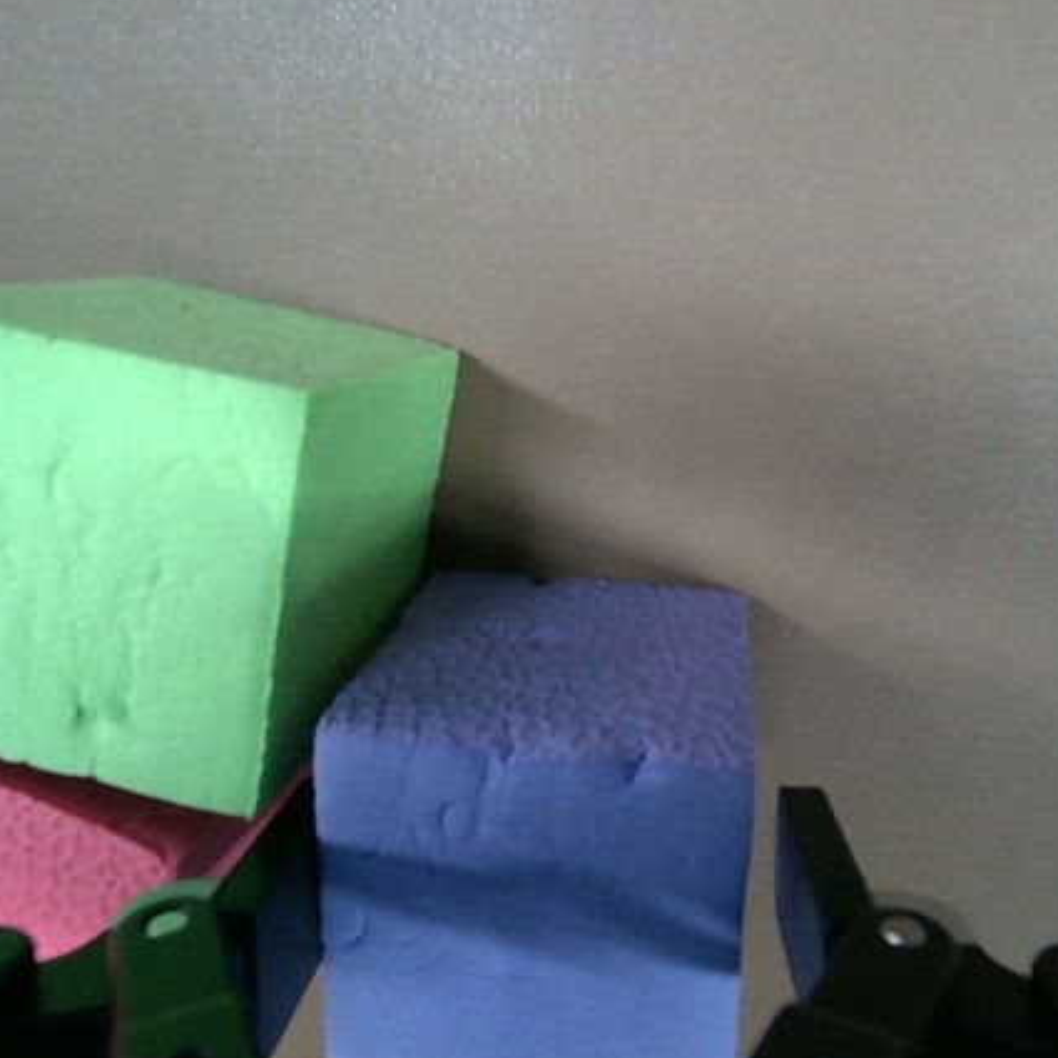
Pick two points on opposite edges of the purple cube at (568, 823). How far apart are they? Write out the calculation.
Actual span ≈ 5.8 cm
Edge pixels: (317, 823), (753, 823)
Span in pixels = 753 - 317 = 436 px
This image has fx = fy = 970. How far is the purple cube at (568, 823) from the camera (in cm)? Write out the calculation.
Distance = focal length * actual span / span in pixels = 970 * 5.8 / 436 = 12.9 cm
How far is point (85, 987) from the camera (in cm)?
10.6
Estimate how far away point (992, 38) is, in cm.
15.0
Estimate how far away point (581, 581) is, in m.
0.178
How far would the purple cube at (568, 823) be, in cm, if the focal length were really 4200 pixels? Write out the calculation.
Distance = focal length * actual span / span in pixels = 4200 * 5.8 / 436 = 55.9 cm
